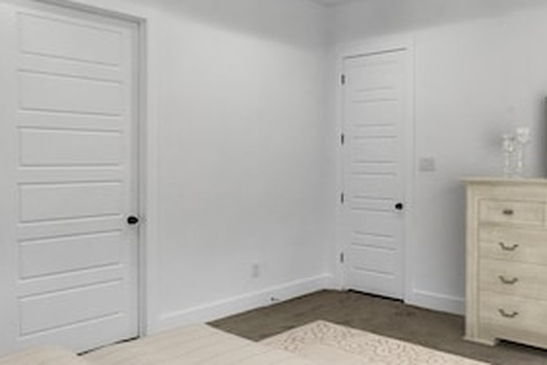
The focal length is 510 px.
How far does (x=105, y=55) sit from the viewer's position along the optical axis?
12.3ft

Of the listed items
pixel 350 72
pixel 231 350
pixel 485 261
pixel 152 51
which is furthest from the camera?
pixel 350 72

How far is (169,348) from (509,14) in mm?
3251

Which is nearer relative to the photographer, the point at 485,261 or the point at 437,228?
the point at 485,261

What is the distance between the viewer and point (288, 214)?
186 inches

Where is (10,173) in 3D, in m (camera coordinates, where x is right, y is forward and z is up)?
(-1.45, 3.40, 0.06)

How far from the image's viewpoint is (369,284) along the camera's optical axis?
4690 millimetres

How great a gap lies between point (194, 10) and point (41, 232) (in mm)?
1866

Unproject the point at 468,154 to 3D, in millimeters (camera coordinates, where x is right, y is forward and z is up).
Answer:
(1587, 3858, 229)

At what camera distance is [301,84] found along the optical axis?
4.77 meters

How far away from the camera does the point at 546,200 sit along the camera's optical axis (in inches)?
114

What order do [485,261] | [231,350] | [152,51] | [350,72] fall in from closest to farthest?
[231,350] < [485,261] < [152,51] < [350,72]

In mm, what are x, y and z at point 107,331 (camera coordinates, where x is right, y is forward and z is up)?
(-1039, 3825, -986)

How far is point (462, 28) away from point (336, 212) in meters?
2.12

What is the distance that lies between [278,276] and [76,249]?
1661 mm

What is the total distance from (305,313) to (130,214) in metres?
1.53

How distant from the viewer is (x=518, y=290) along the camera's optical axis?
3061 mm

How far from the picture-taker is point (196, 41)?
13.4 ft

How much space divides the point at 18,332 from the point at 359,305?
237cm

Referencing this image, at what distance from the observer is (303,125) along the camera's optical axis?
15.8 ft

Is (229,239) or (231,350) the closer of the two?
(231,350)

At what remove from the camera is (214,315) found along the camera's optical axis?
420cm

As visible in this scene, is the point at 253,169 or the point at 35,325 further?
the point at 253,169
